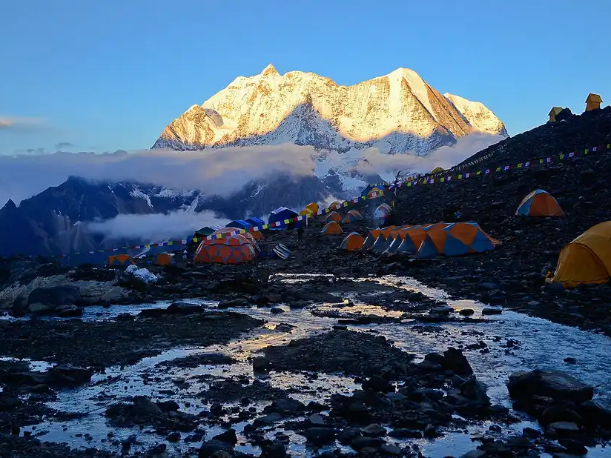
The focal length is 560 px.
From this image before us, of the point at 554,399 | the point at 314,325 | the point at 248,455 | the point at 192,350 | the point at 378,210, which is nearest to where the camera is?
the point at 248,455

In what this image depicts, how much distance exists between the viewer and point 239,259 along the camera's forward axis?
1282 inches

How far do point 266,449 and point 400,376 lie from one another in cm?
309

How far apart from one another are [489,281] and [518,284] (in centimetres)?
118

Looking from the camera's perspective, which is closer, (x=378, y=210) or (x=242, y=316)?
(x=242, y=316)

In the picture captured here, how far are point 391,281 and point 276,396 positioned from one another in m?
14.3

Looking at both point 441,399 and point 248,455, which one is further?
point 441,399

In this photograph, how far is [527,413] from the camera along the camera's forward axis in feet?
21.8

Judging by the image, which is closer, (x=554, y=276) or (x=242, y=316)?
(x=242, y=316)

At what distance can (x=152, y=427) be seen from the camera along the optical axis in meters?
6.28

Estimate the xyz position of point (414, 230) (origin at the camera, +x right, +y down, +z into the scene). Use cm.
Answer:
(543, 9, 2840)

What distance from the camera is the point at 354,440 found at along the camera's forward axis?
579 cm

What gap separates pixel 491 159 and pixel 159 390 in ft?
175

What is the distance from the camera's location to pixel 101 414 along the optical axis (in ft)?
22.1

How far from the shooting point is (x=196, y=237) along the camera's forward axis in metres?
50.9

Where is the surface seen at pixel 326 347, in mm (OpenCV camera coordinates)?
(370, 2093, 9930)

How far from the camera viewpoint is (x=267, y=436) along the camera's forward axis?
598 centimetres

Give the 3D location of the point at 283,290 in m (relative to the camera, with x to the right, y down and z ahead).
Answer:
(-0.71, 1.99, 18.30)

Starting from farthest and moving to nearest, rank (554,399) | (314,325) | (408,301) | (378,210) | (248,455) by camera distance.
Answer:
(378,210) → (408,301) → (314,325) → (554,399) → (248,455)

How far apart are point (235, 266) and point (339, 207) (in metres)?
31.4

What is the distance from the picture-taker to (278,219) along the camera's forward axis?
65.9 meters

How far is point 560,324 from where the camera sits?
1197cm

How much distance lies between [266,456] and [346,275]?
60.5 feet
